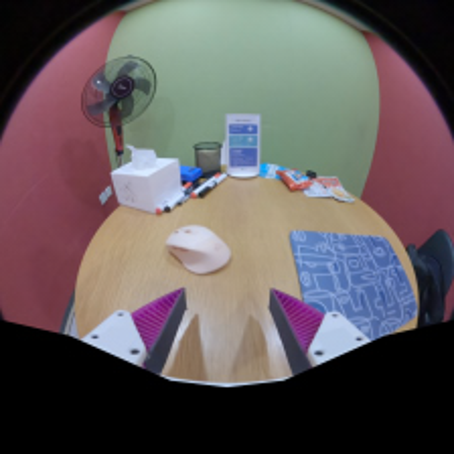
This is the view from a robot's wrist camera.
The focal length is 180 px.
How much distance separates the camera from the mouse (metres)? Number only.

0.25

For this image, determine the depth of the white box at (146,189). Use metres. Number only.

0.35

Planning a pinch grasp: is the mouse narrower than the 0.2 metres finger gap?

Yes.

